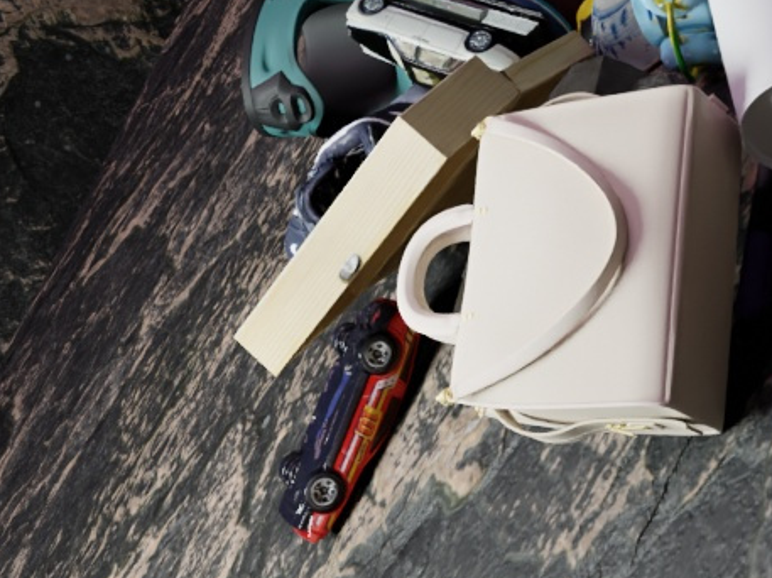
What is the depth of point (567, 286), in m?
0.817
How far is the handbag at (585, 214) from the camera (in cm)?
99.6
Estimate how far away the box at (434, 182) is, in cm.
117.2
